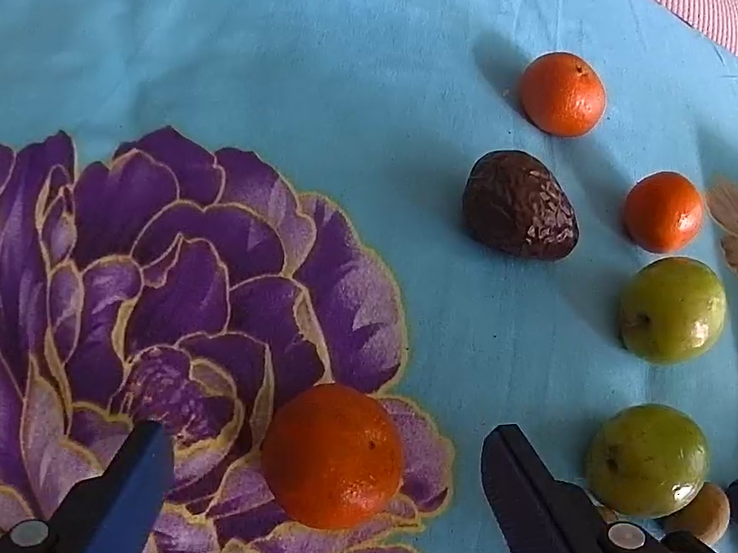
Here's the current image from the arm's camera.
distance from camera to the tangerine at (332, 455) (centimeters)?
11.3 cm.
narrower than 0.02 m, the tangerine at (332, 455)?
No.
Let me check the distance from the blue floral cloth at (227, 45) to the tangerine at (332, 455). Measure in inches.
6.1 in.
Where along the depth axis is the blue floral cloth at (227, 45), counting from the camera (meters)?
0.186 m.
